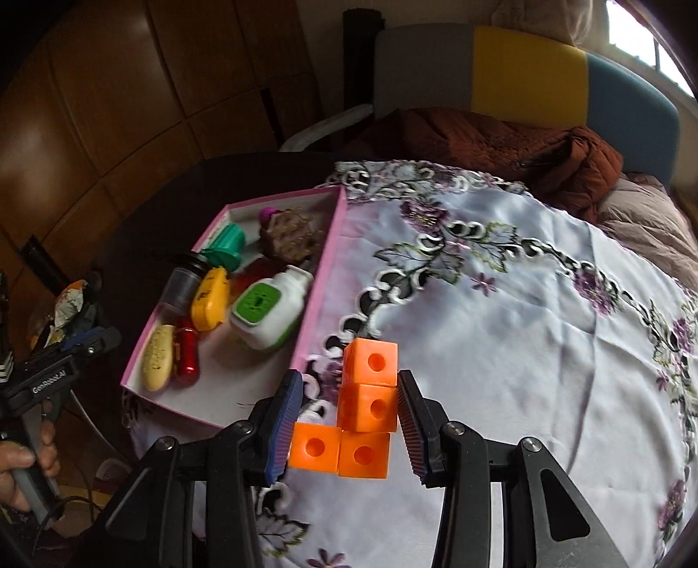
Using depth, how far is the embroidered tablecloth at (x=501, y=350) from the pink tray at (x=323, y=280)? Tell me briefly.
16.7 centimetres
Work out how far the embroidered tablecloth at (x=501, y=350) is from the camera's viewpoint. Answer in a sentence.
I'd say 18.8 centimetres.
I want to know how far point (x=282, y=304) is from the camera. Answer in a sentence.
I'd say 19.9 centimetres.
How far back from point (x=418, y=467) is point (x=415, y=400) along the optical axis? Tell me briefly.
Roughly 2.3 centimetres farther from the camera.
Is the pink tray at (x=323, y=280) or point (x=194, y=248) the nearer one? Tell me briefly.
Going with the pink tray at (x=323, y=280).
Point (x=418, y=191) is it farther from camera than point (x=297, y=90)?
no
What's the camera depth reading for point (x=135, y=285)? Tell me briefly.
Estimated at 35.1 centimetres.
